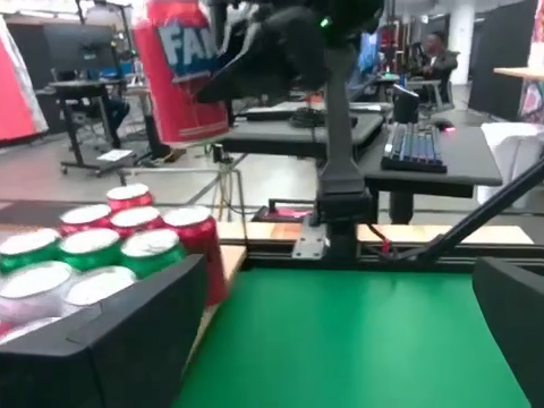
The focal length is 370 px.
Aligning the claw with the held can at (176, 68) in the gripper's frame takes 12.1 centimeters left and 6.0 centimeters up.
Depth-wise, along the approach, the held can at (176, 68) lies in front of the fingers by 22.5 centimeters.
